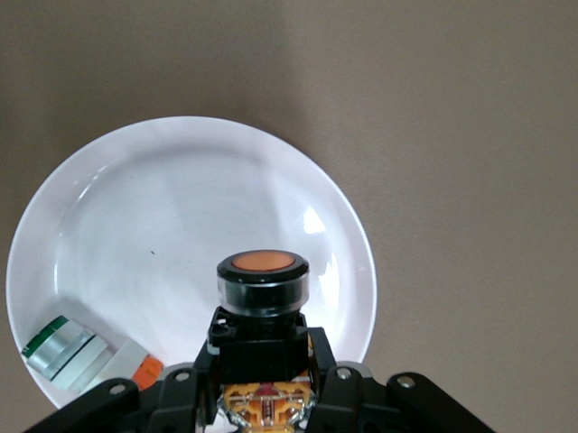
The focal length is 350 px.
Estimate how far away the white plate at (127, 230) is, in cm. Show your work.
Physical span ~ 17.2 cm
Opposite edges: (13, 244), (365, 237)
Apparent span = sqrt((365 - 13)**2 + (244 - 237)**2) = 352 px
Depth = focal length * physical span / apparent span = 350 * 17.2 / 352 = 17.1 cm
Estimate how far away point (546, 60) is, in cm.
18.6
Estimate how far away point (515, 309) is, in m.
0.207
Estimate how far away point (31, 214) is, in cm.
16.6
